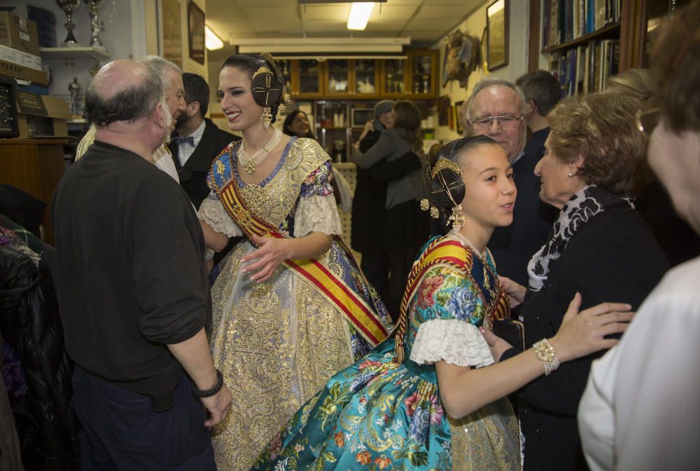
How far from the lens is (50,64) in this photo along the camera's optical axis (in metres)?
3.71

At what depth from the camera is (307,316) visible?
2.03 metres

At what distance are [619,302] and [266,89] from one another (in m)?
1.49

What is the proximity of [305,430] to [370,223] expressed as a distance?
276 centimetres

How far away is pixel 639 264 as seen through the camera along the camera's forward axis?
1.13m

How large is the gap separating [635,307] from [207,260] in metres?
1.72

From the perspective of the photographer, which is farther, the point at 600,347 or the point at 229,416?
the point at 229,416

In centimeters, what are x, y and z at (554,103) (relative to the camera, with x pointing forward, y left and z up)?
(267, -102, 66)

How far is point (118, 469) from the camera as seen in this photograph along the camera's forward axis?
4.68 ft

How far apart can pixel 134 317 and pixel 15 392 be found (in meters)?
0.63

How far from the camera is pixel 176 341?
1.26m

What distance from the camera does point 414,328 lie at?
53.4 inches

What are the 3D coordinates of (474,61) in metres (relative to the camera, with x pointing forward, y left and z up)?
(6.27, -1.46, 2.04)

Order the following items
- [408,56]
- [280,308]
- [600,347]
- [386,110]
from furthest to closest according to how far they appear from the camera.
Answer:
[408,56] > [386,110] > [280,308] > [600,347]

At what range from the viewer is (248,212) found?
2066 mm

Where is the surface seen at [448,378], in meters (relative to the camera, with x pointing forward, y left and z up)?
(1.20, -0.22, -0.32)

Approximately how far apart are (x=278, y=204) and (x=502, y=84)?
3.55 ft

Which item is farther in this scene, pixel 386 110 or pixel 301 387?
pixel 386 110

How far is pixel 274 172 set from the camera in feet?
6.77

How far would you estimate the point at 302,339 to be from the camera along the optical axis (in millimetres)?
1993

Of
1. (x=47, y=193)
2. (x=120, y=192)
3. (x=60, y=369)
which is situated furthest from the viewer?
(x=47, y=193)

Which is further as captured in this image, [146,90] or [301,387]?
[301,387]

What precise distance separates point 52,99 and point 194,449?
8.25 feet
